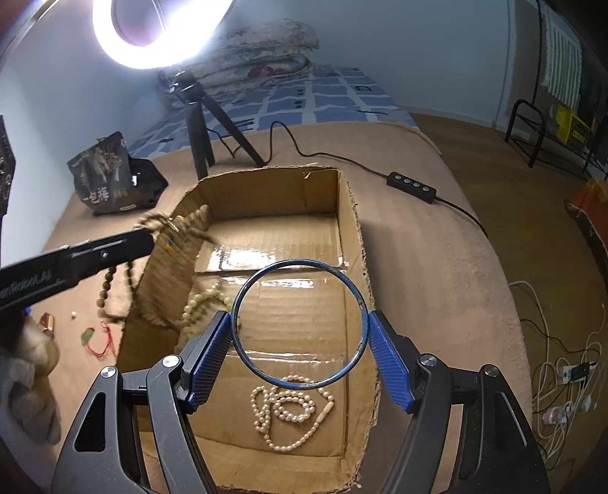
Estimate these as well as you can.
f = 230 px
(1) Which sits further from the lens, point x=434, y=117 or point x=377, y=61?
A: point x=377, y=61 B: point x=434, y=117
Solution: B
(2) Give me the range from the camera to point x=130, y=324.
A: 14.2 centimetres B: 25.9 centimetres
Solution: A
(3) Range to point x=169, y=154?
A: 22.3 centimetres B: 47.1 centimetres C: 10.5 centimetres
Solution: B
